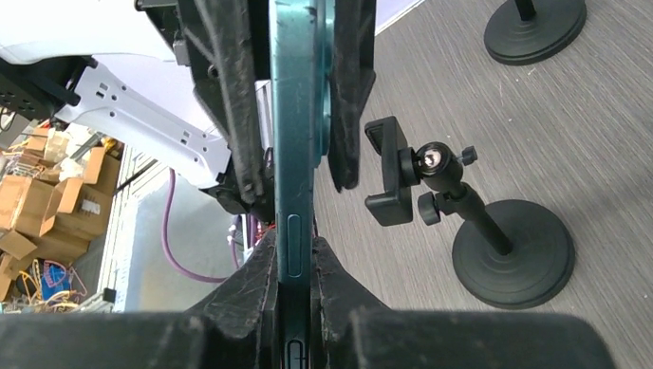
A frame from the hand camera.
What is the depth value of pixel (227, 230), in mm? 714
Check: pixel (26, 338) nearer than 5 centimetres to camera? yes
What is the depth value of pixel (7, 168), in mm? 2982
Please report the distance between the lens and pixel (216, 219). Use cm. 75.1
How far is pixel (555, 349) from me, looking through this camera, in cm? 3.3
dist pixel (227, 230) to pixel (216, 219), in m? 0.049
